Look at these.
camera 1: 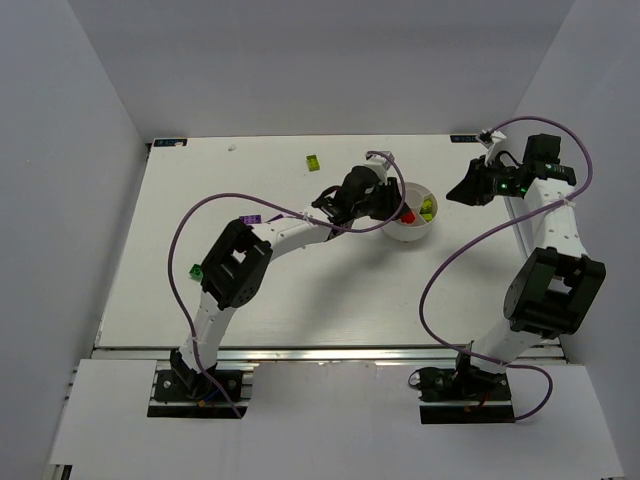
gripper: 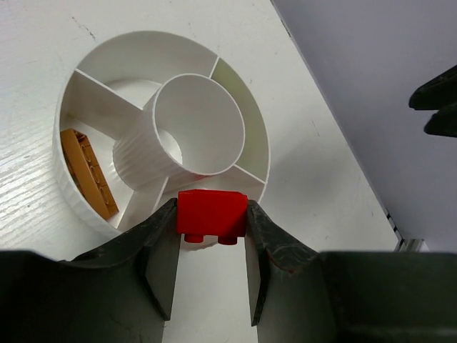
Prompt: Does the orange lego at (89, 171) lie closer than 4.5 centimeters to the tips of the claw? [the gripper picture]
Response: No

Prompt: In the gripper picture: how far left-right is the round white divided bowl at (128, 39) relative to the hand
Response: Left: 5.7 centimeters

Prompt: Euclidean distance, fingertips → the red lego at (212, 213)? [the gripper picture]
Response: 1.9 centimeters

